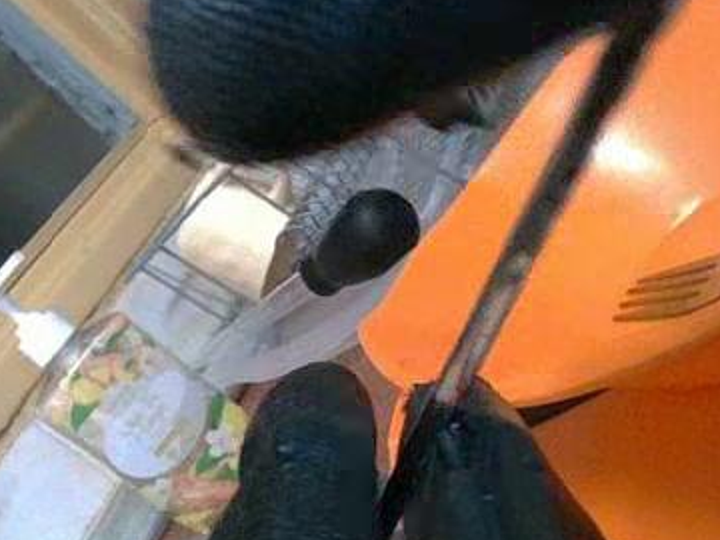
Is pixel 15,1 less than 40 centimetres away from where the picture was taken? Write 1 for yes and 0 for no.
0
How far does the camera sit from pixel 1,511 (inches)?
19.2 inches
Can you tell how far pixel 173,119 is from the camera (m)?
0.063 metres
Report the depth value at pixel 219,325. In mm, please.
626 millimetres
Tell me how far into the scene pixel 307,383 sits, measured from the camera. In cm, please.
8.3 centimetres
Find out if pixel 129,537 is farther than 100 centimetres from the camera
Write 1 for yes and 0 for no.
0
